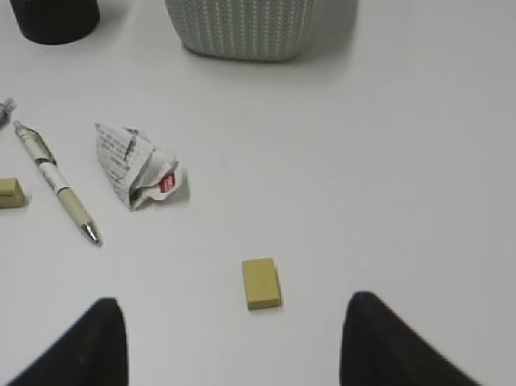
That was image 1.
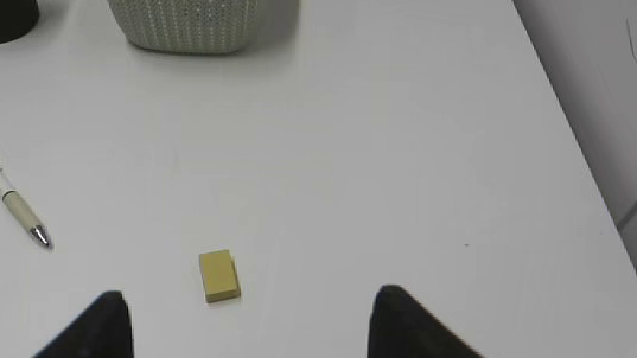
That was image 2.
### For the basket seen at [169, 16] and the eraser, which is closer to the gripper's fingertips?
eraser

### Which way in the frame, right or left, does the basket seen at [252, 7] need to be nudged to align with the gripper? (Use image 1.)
left

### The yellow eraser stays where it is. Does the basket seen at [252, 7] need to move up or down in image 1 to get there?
down

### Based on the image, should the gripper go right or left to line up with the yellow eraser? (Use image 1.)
right

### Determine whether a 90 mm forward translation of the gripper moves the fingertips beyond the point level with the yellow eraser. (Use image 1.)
No.

